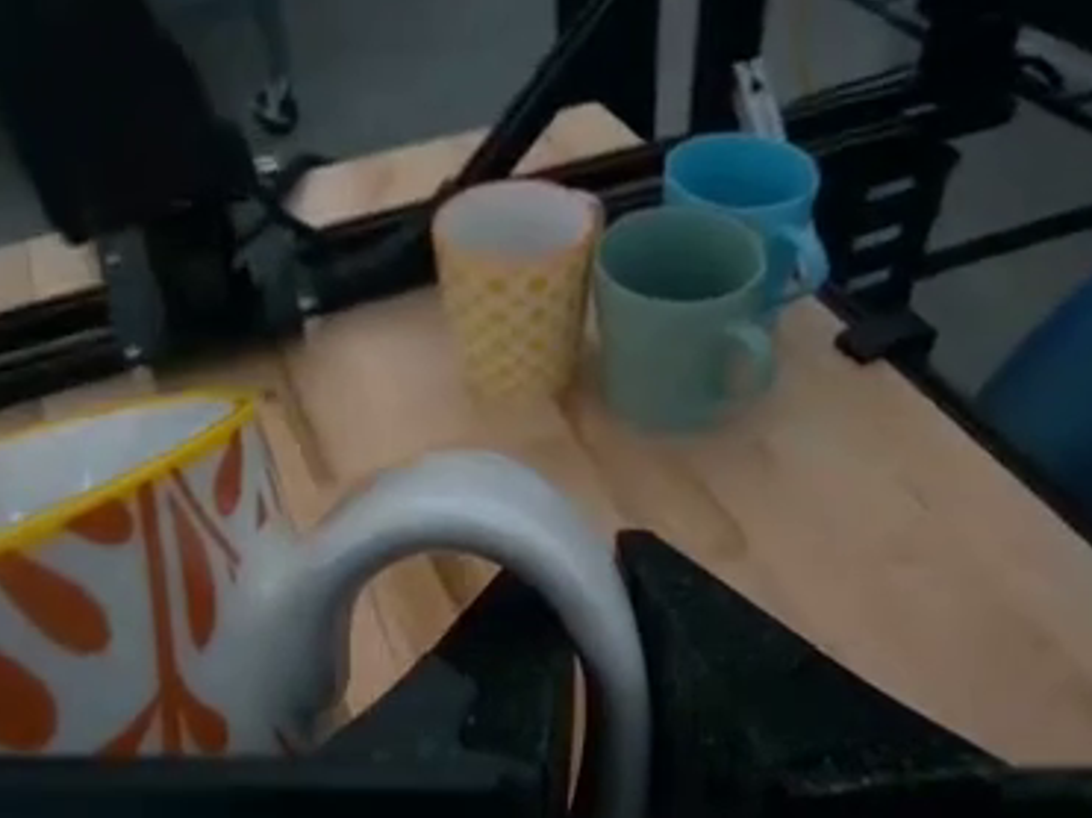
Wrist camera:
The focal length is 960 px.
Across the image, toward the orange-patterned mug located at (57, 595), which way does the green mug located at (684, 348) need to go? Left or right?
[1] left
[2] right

[1]

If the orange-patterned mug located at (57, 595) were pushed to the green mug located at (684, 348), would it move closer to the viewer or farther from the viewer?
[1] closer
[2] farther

[2]

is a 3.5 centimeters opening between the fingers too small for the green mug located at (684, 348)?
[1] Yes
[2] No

[1]

